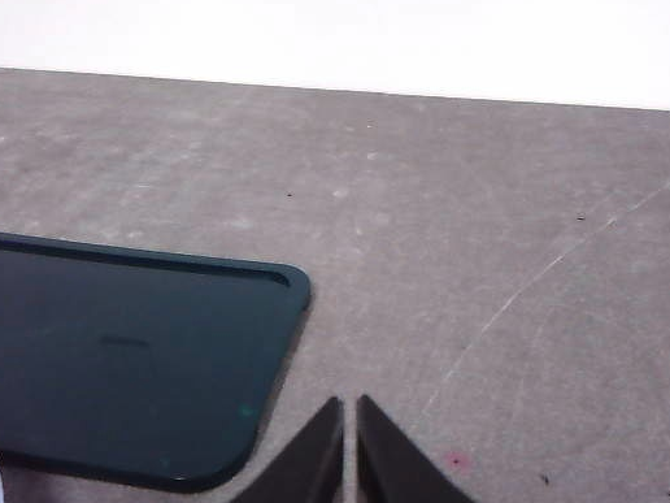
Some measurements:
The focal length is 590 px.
Operator: The black tray at pixel <104, 354> vs the point at <172, 467>, which is nearer the lens?
Robot: the point at <172, 467>
Operator: Depth estimate for the point at <198, 229>, please.
Robot: 41.6 centimetres
Operator: Is the point at <609, 333> more remote from the camera than the point at <449, 449>? Reply YES or NO.
Robot: YES
Operator: Estimate the true distance between the point at <609, 333> and the black tray at pixel <104, 354>.
Robot: 27.1 centimetres
Operator: Depth reading at the point at <499, 225>?
Robot: 43.0 centimetres
Operator: How far back from the lens is the point at <555, 176>?
Robot: 50.4 centimetres
